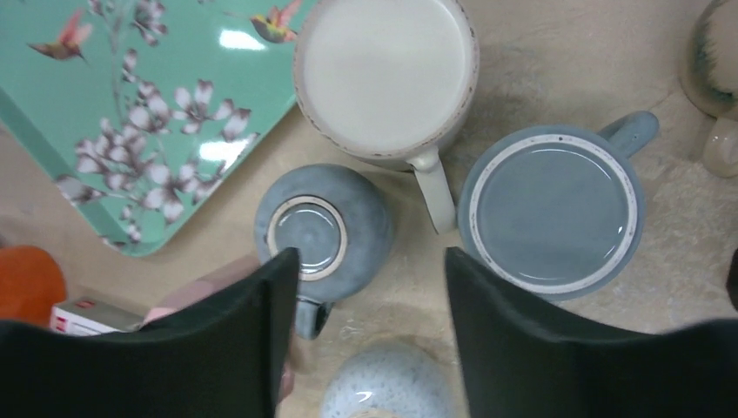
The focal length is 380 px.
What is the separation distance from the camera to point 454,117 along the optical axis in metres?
0.194

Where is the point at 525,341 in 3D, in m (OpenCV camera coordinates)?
(0.028, 0.024, 0.071)

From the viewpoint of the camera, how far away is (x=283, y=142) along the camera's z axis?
32.5 centimetres

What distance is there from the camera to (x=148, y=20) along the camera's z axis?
33.2cm

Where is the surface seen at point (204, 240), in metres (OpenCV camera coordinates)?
(-0.156, 0.023, 0.344)

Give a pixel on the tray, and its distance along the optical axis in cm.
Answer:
(26, 87), 36.0 cm

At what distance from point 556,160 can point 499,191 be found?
35mm

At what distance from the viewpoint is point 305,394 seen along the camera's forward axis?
33.8 cm

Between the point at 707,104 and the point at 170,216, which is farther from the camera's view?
the point at 170,216

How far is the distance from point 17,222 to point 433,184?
0.428 meters

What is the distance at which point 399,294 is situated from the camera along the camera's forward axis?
1.042 ft

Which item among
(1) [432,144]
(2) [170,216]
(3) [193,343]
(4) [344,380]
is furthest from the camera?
(2) [170,216]

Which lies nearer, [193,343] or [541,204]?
[193,343]

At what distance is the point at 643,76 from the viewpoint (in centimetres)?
27.5

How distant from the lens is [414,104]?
7.75 inches

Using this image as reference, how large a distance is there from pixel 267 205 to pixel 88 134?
0.238m

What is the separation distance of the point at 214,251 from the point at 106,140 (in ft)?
0.480

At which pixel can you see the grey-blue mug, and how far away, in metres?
(322,228), 0.233 metres

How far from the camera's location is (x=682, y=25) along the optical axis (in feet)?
0.882
